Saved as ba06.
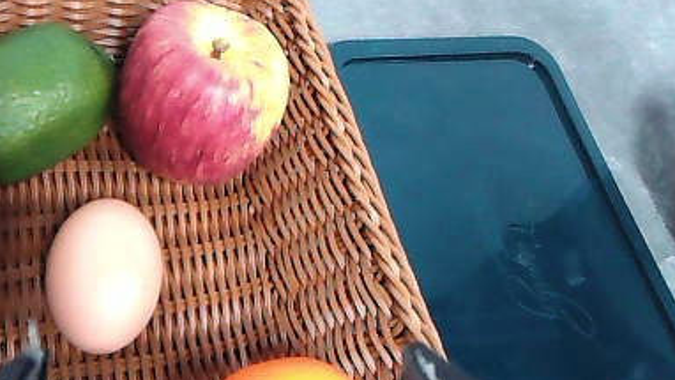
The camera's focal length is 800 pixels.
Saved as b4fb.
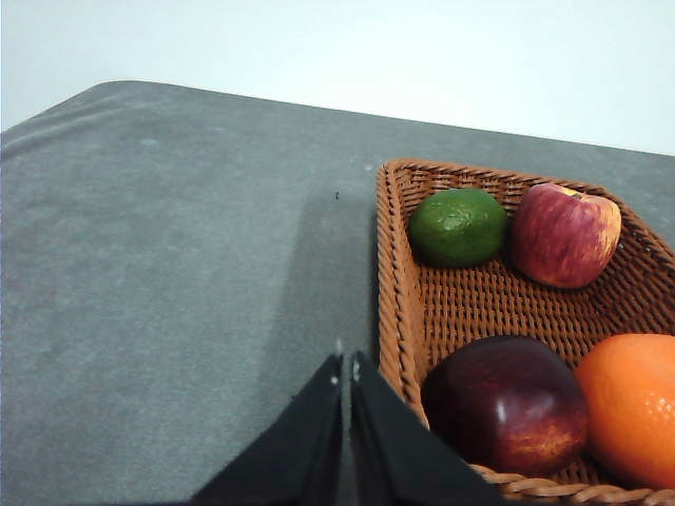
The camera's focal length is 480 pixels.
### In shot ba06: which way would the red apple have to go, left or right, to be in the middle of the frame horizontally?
right

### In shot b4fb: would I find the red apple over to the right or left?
right

